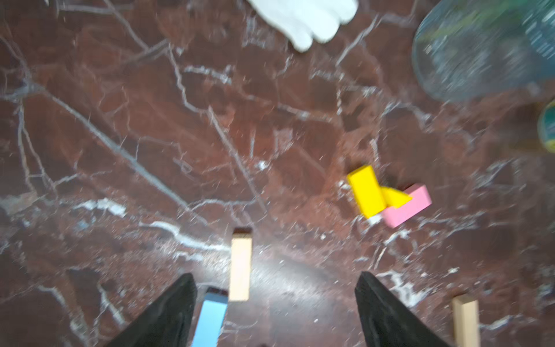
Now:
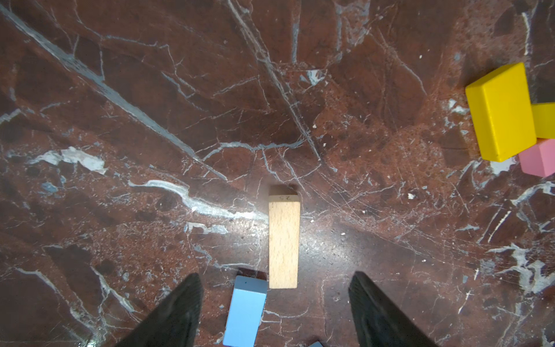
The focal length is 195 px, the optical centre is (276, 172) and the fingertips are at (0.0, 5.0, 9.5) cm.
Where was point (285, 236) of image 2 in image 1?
[242, 262]
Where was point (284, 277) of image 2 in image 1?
[240, 292]
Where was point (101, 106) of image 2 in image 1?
[131, 175]
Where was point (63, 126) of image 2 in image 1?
[103, 185]
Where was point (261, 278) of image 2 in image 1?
[224, 294]
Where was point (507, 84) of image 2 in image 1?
[364, 176]
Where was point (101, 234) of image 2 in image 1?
[111, 259]
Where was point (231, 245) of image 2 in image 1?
[205, 269]
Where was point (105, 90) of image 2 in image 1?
[136, 166]
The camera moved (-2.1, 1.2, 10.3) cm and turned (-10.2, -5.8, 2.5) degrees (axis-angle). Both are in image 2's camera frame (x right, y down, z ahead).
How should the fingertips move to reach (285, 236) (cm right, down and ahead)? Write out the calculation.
Same point in image 1: (242, 262)
Lens distortion: small
Corrected for the turn = (242, 262) rotated by (10.2, 5.8, -2.5) degrees = (266, 223)
Disparity in x = 266 - 285 = -19 px
Pixels from centre = 266 - 276 = -10 px
Depth = (focal length · move right - pixels from centre · move ahead) / disparity = (195 · (-2.1) - (-10) · 10.3) / (-19) = (-409.5 - (-103)) / (-19) = -306.5 / (-19) = 16.1 cm
Right of the camera ≈ 0.7 cm
Down from the camera ≈ 5.0 cm
Offset = (right, down, depth) - fingertips = (0.7, 5.0, 16.1) - (0.0, 5.0, 9.5) = (0.7, 0.0, 6.6) cm
Would the fingertips close on that exact spot? no
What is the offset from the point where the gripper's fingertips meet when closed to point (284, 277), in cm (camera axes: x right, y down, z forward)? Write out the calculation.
Same point in image 1: (240, 292)
Lens distortion: small, but non-square pixels can throw off triangulation
Estimated depth ≈ 16.6 cm
Right of the camera ≈ 0.7 cm
Down from the camera ≈ 8.4 cm
Offset = (right, down, depth) - fingertips = (0.7, 8.4, 16.6) - (0.0, 5.0, 9.5) = (0.7, 3.4, 7.1) cm
Would the fingertips close on that exact spot? no
